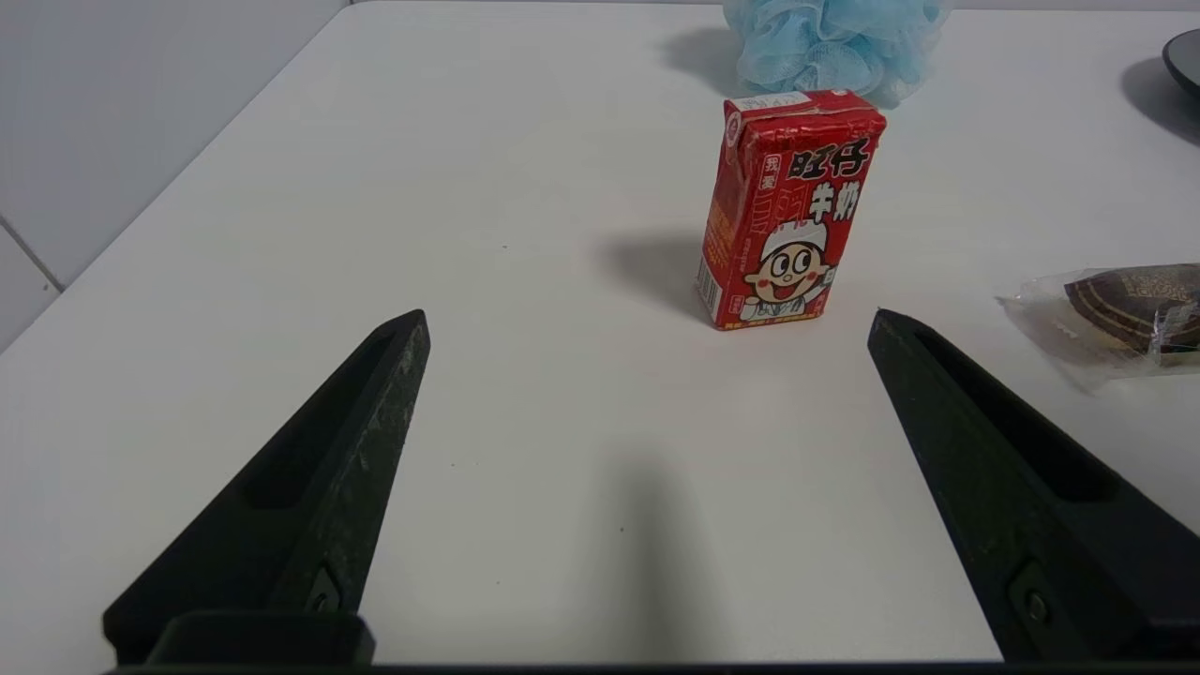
the red drink carton located at [802, 137] width - 2.0 inches
length estimate for the red drink carton located at [802, 137] - 3.4 inches
the red drink carton located at [802, 137] camera depth - 7.6 inches
